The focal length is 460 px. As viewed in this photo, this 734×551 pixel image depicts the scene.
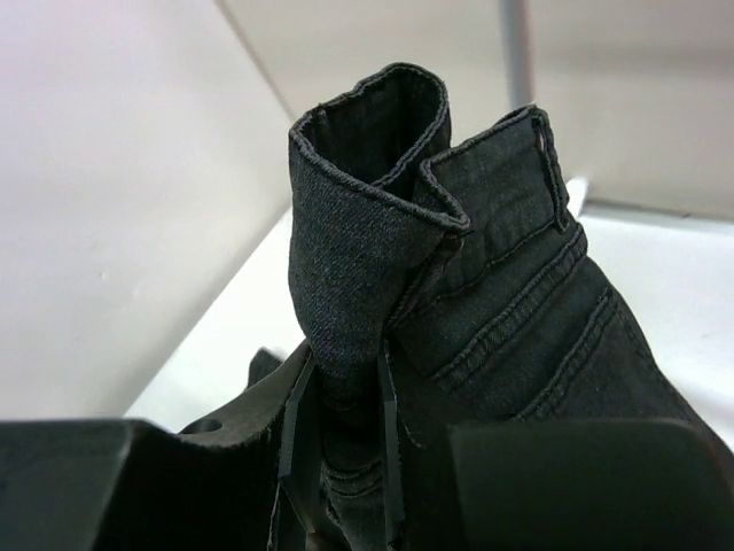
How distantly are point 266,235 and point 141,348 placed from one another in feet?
1.010

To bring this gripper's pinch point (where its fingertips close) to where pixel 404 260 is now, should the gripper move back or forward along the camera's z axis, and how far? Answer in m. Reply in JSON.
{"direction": "back", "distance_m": 0.049}

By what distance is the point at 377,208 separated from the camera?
0.093 meters

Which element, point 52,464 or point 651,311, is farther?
point 651,311

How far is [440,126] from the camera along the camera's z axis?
0.119 m

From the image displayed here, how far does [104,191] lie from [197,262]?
20.1 centimetres

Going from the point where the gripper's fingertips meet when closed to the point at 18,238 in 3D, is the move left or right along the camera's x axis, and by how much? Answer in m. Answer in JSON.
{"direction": "left", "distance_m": 0.478}

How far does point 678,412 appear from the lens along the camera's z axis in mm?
185

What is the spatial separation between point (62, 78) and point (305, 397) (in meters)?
0.713

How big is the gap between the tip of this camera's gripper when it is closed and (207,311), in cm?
73.8

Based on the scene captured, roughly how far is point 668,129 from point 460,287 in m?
0.544

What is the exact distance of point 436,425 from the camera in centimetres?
7.3

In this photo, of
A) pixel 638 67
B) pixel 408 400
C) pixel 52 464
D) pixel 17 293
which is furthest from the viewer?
pixel 17 293

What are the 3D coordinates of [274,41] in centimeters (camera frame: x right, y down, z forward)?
(-17.2, -43.1, 81.9)

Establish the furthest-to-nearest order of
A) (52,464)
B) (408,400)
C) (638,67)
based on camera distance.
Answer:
1. (638,67)
2. (408,400)
3. (52,464)

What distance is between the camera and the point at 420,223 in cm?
9.5

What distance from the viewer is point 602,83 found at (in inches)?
21.27

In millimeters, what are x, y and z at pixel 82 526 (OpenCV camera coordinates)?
(-19, 16, 29)

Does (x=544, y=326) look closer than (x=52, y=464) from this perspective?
No

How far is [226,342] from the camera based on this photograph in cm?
75.8

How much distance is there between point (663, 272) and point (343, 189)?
56.6cm

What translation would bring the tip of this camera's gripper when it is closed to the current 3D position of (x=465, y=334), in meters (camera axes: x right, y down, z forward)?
(0.035, -0.002, -0.008)

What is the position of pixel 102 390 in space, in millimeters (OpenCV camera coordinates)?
(-456, 192, 768)

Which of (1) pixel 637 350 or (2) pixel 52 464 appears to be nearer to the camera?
(2) pixel 52 464

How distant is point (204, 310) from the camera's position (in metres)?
0.871

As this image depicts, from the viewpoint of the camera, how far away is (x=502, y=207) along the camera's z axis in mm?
154

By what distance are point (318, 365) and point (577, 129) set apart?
2.031 feet
